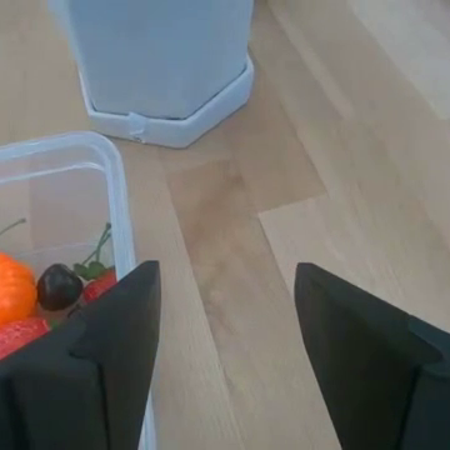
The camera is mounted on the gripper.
- Quick sanity check: is the strawberry located at [21, 330] closer than 8.3 cm to the end effector tips?
- no
